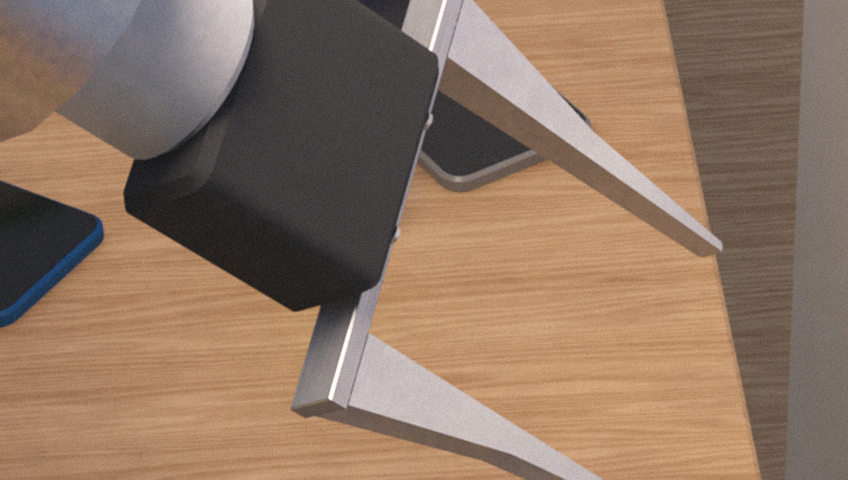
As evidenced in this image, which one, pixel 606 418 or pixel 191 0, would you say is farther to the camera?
pixel 606 418

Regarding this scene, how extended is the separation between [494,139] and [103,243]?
168 mm

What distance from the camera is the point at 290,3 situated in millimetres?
739

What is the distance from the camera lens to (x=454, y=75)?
31.20 inches

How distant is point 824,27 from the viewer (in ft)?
5.558

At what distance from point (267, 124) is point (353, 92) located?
30 millimetres

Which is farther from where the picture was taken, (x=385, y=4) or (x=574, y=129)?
(x=385, y=4)

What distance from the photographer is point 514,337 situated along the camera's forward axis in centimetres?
114.7

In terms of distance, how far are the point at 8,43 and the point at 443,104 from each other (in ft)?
1.937

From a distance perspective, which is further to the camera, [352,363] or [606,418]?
[606,418]

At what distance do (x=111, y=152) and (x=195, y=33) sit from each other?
0.551 m

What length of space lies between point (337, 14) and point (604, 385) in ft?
1.315

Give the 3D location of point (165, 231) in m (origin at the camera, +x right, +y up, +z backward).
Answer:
(-0.064, 0.002, -0.738)

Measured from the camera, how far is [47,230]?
1.200 metres

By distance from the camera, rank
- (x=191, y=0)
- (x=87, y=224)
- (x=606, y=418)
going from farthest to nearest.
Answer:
1. (x=87, y=224)
2. (x=606, y=418)
3. (x=191, y=0)

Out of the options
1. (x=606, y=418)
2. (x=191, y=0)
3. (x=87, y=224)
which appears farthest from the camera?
(x=87, y=224)

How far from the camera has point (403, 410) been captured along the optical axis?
2.466ft

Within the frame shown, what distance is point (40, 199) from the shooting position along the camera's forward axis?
1.216 meters

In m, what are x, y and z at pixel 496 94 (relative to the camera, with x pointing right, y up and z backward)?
(0.020, 0.039, -0.796)

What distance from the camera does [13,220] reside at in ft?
3.957

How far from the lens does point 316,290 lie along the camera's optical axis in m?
0.747

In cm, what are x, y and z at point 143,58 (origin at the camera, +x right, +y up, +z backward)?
(-6.7, 4.3, -70.3)

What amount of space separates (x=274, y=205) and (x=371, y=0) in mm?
605
